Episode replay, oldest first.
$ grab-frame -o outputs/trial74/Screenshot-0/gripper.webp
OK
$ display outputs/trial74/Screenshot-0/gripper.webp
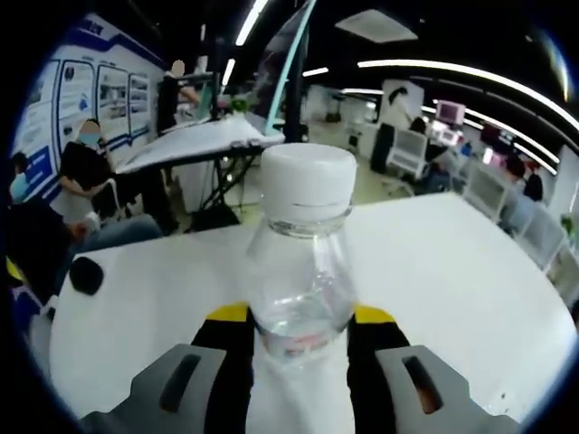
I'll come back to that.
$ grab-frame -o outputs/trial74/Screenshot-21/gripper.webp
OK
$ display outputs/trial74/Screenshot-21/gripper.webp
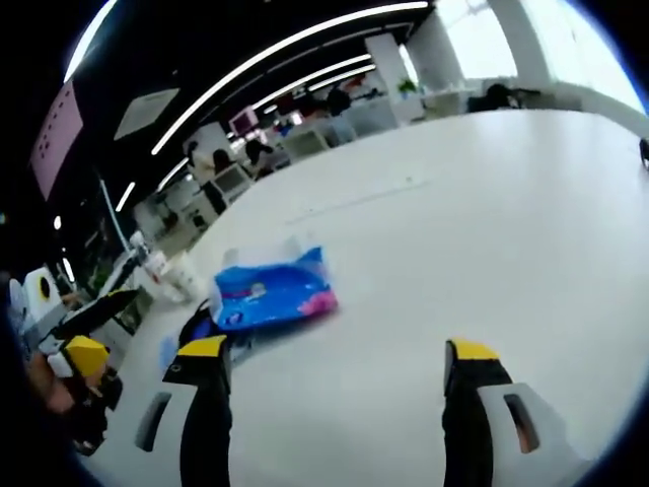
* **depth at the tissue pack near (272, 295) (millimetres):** 220
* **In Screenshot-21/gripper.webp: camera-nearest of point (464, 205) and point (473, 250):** point (473, 250)
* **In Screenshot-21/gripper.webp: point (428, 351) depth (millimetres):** 140
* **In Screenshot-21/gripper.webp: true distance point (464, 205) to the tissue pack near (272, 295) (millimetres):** 268
